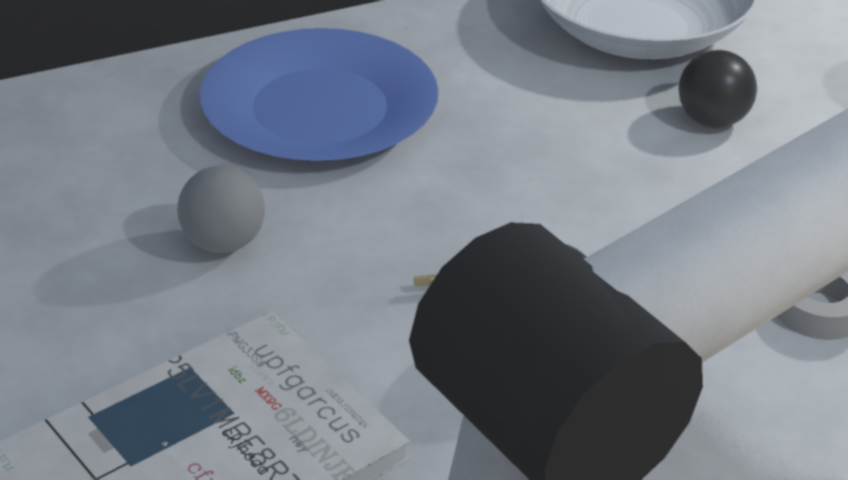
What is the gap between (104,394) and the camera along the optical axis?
91.7 centimetres

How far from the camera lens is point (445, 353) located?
0.44 m

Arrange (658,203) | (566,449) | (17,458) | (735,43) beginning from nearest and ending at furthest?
1. (566,449)
2. (17,458)
3. (658,203)
4. (735,43)

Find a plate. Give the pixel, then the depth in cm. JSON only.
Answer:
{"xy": [319, 94], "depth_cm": 118.3}

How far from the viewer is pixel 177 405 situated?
2.991ft

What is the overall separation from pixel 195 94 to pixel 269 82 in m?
0.06

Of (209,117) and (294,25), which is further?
(294,25)

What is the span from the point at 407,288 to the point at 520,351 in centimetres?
60.3

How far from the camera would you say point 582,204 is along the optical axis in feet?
3.58

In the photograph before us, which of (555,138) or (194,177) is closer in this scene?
(194,177)

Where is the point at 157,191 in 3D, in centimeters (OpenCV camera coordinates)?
(-18.3, -3.3, 109.3)

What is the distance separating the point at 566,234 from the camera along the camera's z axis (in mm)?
1066

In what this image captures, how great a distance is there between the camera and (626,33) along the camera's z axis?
1260 mm

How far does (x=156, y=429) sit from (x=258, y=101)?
13.74 inches

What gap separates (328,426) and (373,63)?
389 millimetres

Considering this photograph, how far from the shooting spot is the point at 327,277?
1.03 m

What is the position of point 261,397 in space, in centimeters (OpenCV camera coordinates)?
(-9.4, 9.1, 91.8)

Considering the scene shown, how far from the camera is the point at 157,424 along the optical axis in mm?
900
